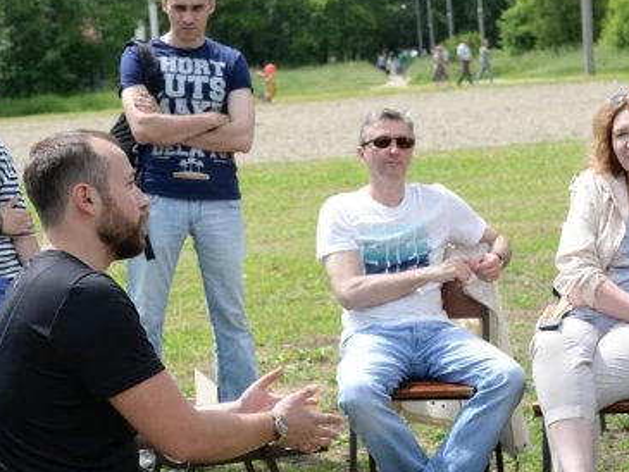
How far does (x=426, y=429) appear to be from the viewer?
6.57 meters

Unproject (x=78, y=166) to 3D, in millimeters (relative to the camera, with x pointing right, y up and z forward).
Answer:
(-580, 171, 3259)

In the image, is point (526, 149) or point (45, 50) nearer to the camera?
point (526, 149)

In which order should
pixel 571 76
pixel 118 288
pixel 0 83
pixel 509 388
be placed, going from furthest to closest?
pixel 0 83 > pixel 571 76 > pixel 509 388 > pixel 118 288

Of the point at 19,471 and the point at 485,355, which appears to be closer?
the point at 19,471

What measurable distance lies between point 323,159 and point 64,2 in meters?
60.2

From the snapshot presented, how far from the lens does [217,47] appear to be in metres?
6.42

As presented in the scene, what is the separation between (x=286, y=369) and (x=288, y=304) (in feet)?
6.70

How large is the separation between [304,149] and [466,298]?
18.5 metres

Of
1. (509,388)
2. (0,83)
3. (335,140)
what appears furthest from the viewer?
(0,83)

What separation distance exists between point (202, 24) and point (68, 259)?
323cm

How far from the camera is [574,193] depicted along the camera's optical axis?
5.49 meters

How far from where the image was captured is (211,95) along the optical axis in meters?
6.27

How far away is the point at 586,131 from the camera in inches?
908

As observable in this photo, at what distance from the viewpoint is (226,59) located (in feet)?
20.9

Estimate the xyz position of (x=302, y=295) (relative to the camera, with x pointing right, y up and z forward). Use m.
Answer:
(-0.09, -0.46, 10.27)

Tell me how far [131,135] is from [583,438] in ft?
8.60

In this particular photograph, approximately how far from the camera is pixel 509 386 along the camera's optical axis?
16.5 feet

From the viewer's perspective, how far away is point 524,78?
5773cm

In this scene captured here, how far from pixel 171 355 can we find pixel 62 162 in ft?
17.6

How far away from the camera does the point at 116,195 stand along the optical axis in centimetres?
329

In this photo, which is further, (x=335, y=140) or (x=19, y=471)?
(x=335, y=140)

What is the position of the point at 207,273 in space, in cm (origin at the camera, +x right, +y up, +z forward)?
(-50, -18, 626)
